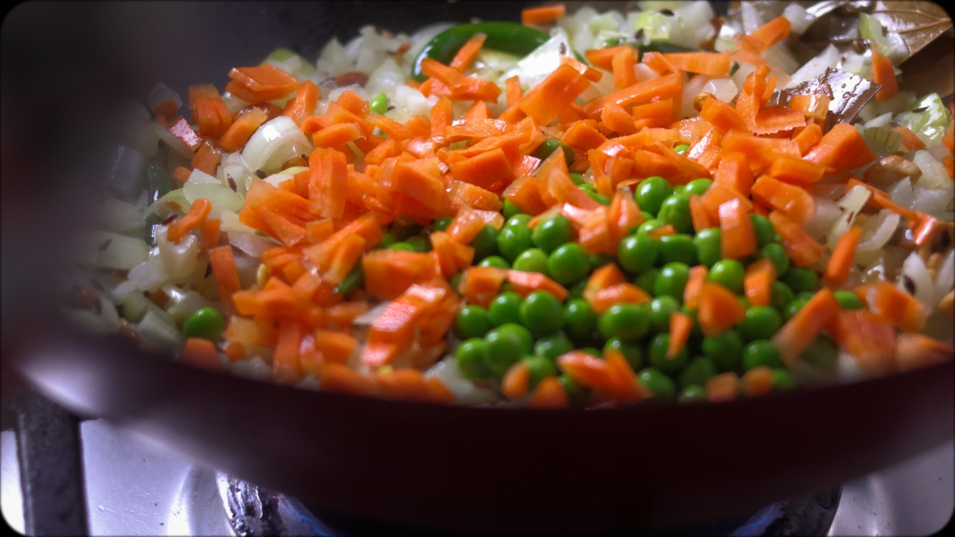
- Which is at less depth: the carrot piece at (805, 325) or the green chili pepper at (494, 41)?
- The closer one is the carrot piece.
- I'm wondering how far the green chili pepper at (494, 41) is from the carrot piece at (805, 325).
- About 153 mm apart.
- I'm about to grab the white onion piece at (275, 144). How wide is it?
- Maybe 11 mm.
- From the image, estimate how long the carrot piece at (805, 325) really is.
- About 15 mm.
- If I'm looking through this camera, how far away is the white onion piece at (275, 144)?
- Depth: 239 mm.
